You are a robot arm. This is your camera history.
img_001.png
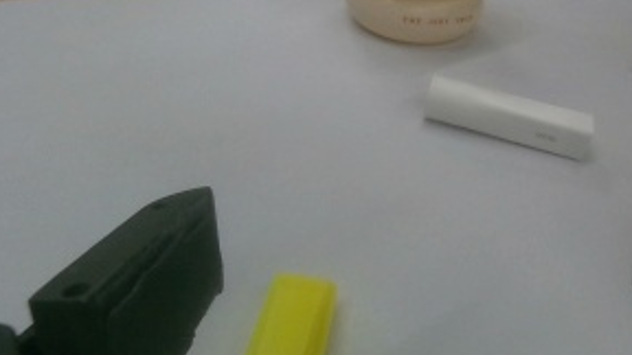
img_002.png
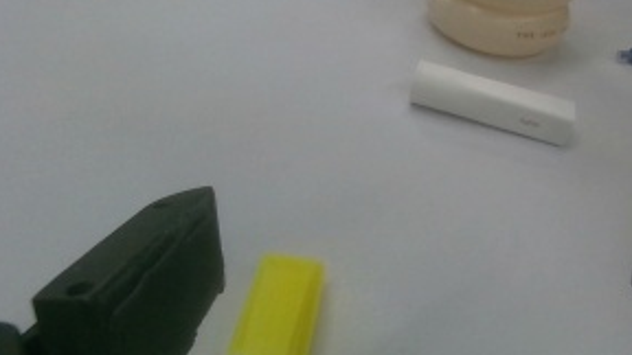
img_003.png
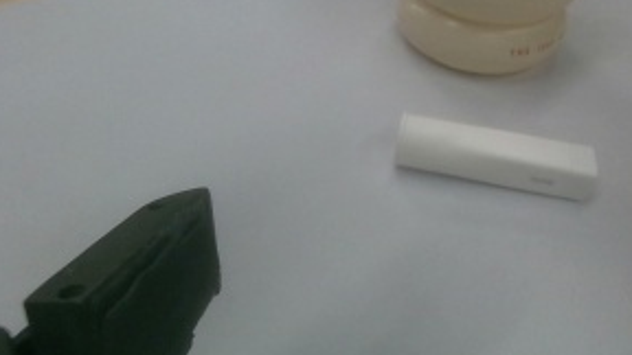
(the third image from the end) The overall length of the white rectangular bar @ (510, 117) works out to 8.8 centimeters.
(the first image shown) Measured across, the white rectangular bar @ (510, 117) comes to 2.3 centimeters.
